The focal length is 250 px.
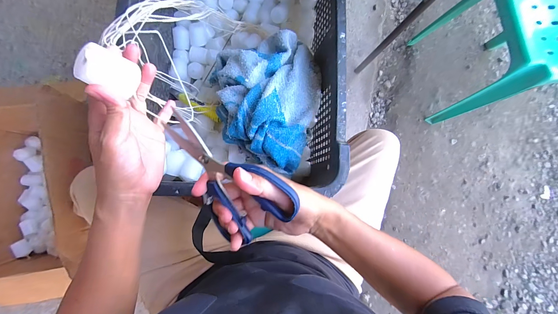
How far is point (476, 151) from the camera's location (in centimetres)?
111.5

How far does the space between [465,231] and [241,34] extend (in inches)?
45.91

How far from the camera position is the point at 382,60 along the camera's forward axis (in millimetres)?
1123

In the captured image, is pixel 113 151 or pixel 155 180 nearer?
pixel 113 151

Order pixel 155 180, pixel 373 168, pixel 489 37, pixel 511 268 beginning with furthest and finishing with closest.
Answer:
1. pixel 489 37
2. pixel 511 268
3. pixel 373 168
4. pixel 155 180

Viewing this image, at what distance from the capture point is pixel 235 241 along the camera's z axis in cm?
27.1

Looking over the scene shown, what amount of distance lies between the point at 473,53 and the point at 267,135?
4.311ft

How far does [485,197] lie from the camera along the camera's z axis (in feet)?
3.592

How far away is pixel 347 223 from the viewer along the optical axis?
0.284 m

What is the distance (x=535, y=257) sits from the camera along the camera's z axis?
107.3 centimetres

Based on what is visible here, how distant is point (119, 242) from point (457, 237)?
1214 millimetres

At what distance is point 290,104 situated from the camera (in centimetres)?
44.4

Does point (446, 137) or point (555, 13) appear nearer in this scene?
point (555, 13)

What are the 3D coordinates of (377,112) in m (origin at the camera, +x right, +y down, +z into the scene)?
(0.438, -0.198, 1.092)

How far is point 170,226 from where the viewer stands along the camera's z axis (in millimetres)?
451

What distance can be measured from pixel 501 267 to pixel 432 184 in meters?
0.451

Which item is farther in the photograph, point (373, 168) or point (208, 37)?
point (208, 37)

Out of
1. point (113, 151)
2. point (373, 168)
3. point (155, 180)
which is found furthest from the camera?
point (373, 168)

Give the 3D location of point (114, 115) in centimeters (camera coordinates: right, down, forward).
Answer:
(-15.0, -3.8, 22.5)

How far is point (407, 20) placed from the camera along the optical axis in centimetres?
74.8

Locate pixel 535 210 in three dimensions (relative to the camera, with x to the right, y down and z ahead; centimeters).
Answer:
(115.5, 24.1, 110.8)

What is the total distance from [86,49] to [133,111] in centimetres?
8.0

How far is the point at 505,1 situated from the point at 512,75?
23.9 cm
